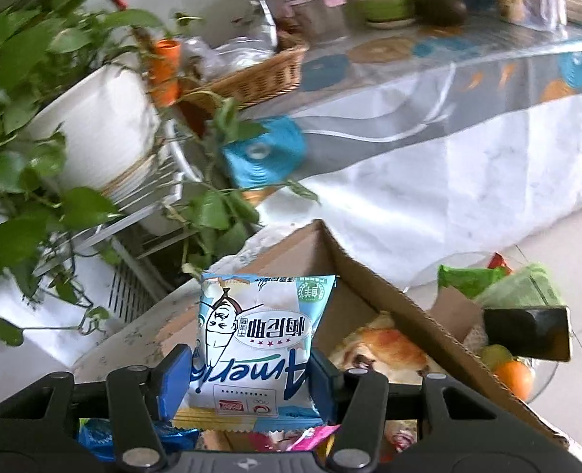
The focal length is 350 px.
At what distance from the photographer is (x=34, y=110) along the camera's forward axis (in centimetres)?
27.3

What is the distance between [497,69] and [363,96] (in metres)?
0.221

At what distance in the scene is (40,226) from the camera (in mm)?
292

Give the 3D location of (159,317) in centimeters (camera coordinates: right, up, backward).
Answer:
(-18.1, -11.1, -45.8)

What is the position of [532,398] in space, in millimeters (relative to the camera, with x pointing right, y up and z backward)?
(343, -208, -369)

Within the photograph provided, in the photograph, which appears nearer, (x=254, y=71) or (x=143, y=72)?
(x=143, y=72)

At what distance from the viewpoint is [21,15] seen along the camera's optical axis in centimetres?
24.7

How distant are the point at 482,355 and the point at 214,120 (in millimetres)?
478

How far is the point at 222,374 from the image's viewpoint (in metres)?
0.128

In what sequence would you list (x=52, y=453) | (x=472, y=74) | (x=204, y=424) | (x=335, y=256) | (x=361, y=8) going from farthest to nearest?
(x=361, y=8) → (x=472, y=74) → (x=335, y=256) → (x=204, y=424) → (x=52, y=453)

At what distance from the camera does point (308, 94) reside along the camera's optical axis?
45.2 centimetres

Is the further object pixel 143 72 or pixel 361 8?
pixel 361 8

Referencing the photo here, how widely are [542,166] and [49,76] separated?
2.493 feet

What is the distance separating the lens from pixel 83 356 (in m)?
0.468

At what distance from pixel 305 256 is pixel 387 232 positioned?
26.3 centimetres

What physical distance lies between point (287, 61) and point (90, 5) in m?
0.286

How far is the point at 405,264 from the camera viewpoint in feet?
2.014

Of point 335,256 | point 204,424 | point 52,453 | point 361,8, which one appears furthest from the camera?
point 361,8

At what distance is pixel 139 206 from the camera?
1.205 feet

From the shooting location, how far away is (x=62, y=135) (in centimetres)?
26.2

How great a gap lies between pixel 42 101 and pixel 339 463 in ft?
1.285

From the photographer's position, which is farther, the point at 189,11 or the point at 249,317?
the point at 189,11

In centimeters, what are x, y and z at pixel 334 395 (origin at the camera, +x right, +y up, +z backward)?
(1.3, -4.5, -9.4)
